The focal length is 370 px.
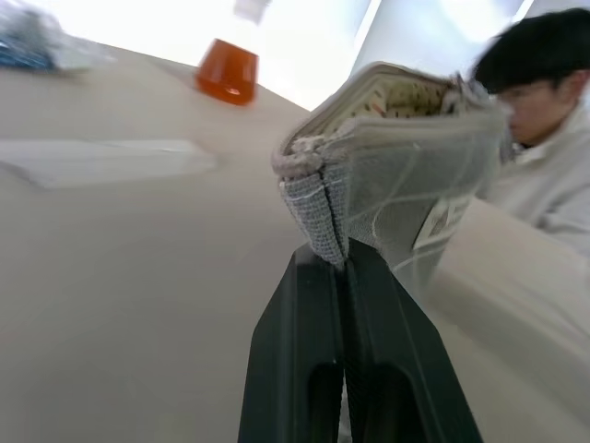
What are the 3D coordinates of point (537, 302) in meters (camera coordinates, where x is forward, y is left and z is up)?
(0.306, -0.208, -0.067)

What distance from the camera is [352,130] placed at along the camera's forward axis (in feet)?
0.241

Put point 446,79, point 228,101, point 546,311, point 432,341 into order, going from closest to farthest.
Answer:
1. point 432,341
2. point 446,79
3. point 546,311
4. point 228,101

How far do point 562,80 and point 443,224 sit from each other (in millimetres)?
846

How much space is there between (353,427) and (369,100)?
0.090 meters

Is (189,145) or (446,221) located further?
(189,145)

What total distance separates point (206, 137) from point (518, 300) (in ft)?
1.024

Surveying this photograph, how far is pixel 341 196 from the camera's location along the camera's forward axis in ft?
0.237

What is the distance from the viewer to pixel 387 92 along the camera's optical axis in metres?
0.120

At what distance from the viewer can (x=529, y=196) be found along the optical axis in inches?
32.86

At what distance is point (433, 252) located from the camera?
6.04 inches

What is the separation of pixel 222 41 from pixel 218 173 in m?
0.327

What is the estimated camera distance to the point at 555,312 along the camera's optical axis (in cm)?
30.0

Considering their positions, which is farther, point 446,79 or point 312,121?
point 446,79

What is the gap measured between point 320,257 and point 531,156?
0.951 meters

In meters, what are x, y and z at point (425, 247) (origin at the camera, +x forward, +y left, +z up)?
(0.145, -0.052, -0.010)

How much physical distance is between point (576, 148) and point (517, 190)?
0.486ft

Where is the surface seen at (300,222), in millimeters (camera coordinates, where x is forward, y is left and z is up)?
(75, -1, 0)

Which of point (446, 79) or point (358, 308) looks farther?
point (446, 79)

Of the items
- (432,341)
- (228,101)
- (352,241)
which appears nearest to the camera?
(432,341)

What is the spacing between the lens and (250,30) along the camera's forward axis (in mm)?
534

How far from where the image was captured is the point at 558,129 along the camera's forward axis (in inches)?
31.83

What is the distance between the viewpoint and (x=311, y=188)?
70mm
